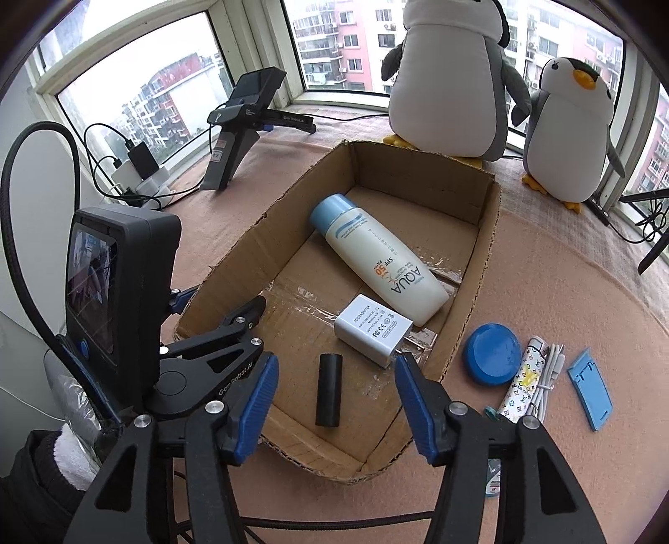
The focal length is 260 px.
**Question:** Measure how far the cardboard box at (487, 251) and the blue round lid at (494, 354) are from each other.
(A) 366mm (B) 168mm (C) 77mm
**Answer:** C

**Question:** Estimate the camera's range to the short black cylinder at (329, 389).
(A) 95mm (B) 170mm
**Answer:** B

**Question:** Looking at this photo, is the white sunscreen bottle at (379, 262) or the white charger adapter at (370, 329) farther from where the picture was taken?
(A) the white sunscreen bottle (B) the white charger adapter
**Answer:** A

**Question:** Camera distance of the patterned stick at (523, 383)?
(A) 294mm (B) 145mm
**Answer:** B

**Question:** If you stretched a string from the white sunscreen bottle at (379, 262) straight to the white charger adapter at (370, 329), how long would it be?
(A) 429mm (B) 218mm (C) 57mm (D) 111mm
**Answer:** C

